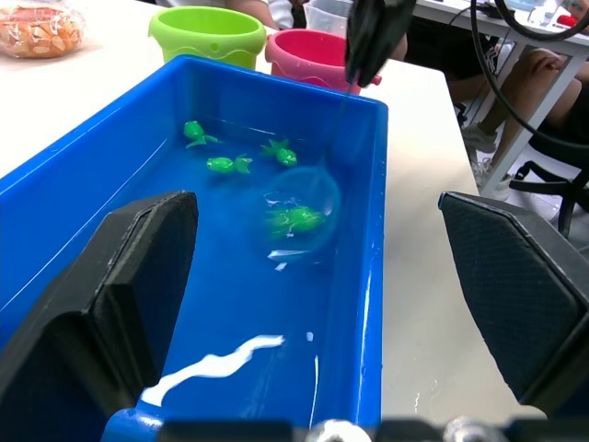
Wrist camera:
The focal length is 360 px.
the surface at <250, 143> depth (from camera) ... 33.3 centimeters.
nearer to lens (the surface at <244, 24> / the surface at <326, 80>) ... The surface at <326, 80>.
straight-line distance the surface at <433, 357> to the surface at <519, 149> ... 141.7 centimeters.
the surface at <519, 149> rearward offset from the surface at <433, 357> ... 113.9 centimeters.
